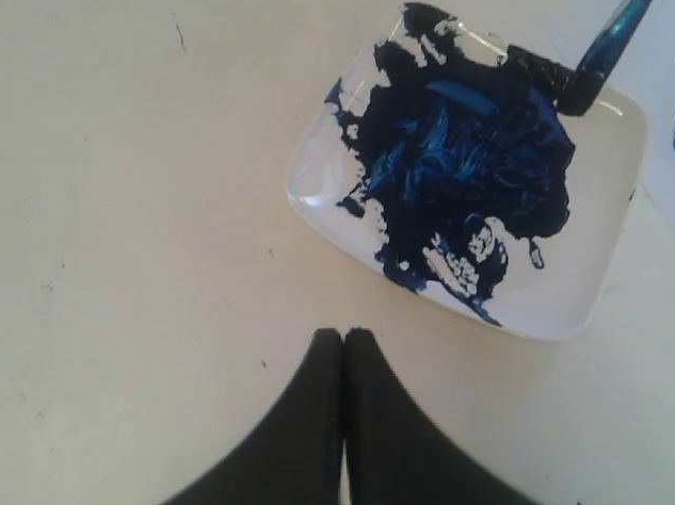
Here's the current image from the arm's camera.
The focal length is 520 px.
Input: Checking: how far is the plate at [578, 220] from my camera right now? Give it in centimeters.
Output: 40.2 cm.
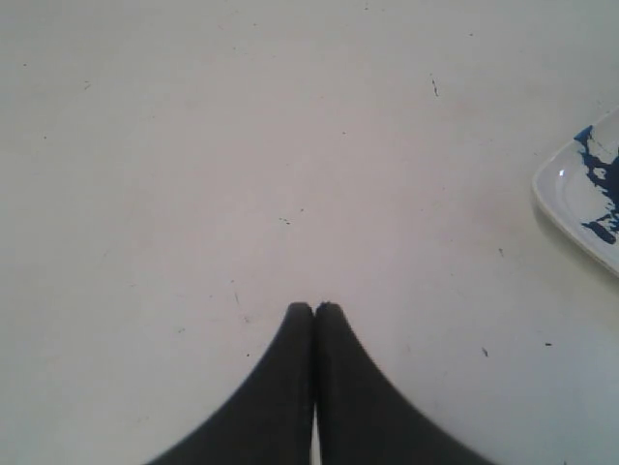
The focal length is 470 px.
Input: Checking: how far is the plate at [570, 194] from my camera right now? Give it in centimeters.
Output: 26.0 cm.
